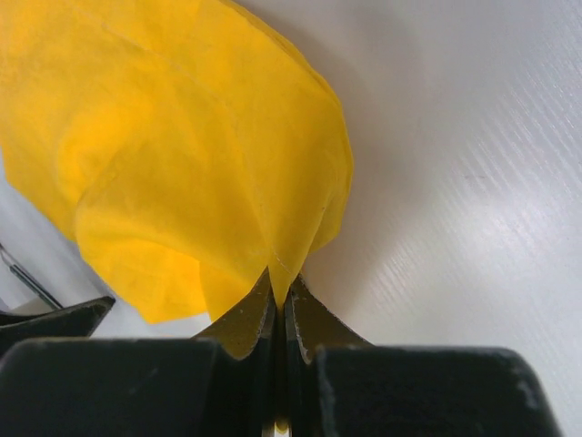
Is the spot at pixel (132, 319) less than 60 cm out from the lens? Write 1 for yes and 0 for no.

1

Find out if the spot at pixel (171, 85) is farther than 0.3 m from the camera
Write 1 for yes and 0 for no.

0

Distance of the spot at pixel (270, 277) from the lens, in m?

0.125

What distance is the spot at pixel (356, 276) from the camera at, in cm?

20.5

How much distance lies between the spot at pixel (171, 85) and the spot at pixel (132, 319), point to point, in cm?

29.6

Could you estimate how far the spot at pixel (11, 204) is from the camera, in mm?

434

